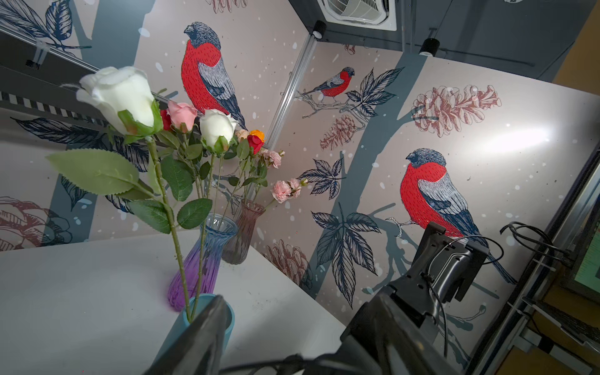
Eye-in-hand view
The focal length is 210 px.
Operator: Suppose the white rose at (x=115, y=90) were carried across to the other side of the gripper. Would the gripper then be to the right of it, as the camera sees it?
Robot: no
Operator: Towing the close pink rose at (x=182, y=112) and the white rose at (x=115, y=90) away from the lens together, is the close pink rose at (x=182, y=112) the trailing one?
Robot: no
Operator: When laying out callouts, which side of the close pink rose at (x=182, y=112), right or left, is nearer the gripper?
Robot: right
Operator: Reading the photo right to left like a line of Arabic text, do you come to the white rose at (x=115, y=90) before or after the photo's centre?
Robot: after
